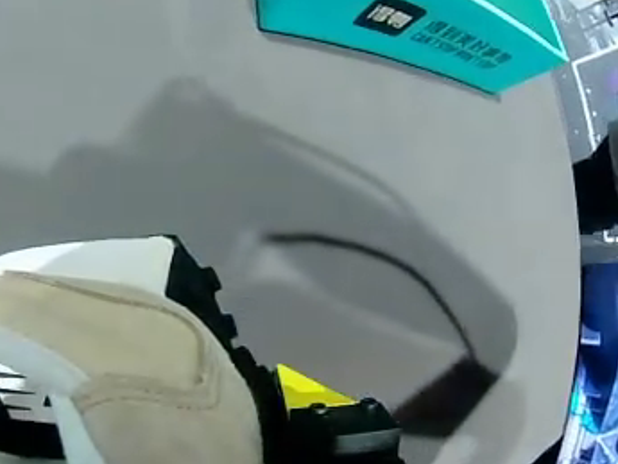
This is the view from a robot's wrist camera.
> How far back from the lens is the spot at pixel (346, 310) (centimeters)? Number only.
34.7
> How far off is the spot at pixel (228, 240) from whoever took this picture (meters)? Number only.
0.303
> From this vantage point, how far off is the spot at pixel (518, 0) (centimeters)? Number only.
41.3
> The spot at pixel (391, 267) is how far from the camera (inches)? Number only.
14.7
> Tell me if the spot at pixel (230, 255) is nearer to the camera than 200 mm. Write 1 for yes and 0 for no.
0
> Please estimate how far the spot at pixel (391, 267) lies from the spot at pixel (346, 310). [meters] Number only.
0.066
